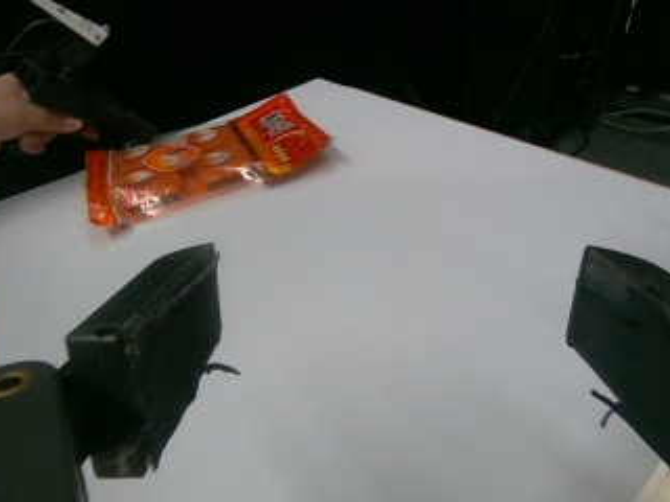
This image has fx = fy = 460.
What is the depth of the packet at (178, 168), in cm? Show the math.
Real size ~ 25.4 cm
Edges: (86, 196), (317, 127)
Apparent size = sqrt((317 - 86)**2 + (196 - 127)**2) = 241 px
Depth = focal length * real size / apparent size = 460 * 25.4 / 241 = 48.5 cm
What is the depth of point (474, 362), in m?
0.279
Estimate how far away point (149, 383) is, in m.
0.067
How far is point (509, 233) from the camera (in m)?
0.370
